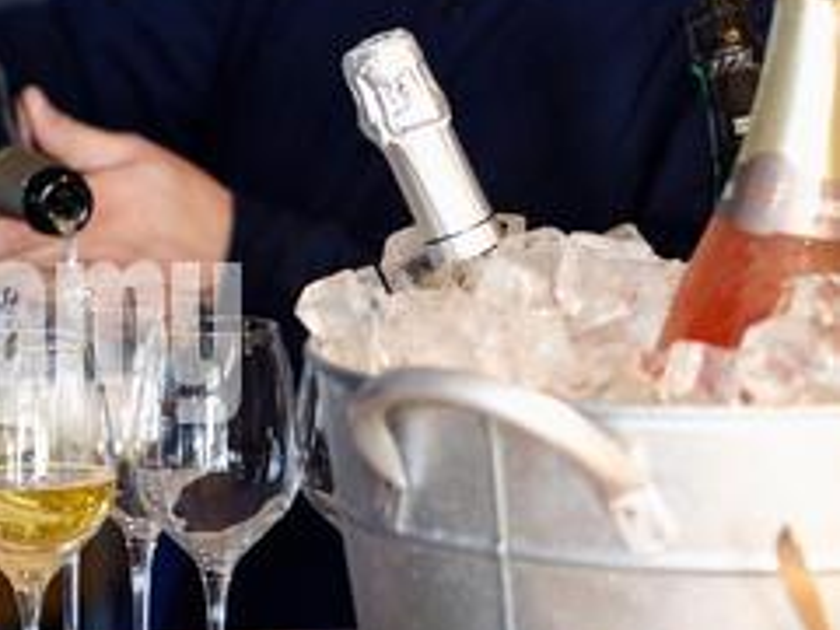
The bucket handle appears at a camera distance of 158 cm.
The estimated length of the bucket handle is 12 cm.
